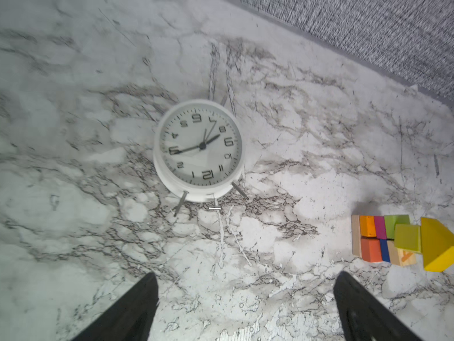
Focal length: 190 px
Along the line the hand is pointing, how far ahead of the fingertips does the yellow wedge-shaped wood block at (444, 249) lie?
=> Only counting the approach direction, the yellow wedge-shaped wood block at (444, 249) is forward of the fingertip plane by 8.8 cm.
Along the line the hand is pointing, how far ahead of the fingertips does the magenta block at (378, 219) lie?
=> Only counting the approach direction, the magenta block at (378, 219) is forward of the fingertip plane by 16.3 cm.
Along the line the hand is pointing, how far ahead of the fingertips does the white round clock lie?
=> Only counting the approach direction, the white round clock is forward of the fingertip plane by 15.3 cm.
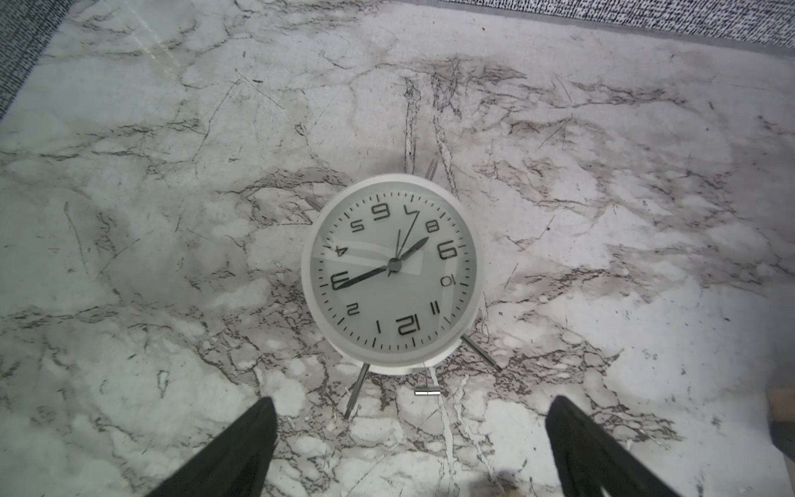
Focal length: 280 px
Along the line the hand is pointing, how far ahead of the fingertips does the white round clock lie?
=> Only counting the approach direction, the white round clock is forward of the fingertip plane by 8.4 cm.
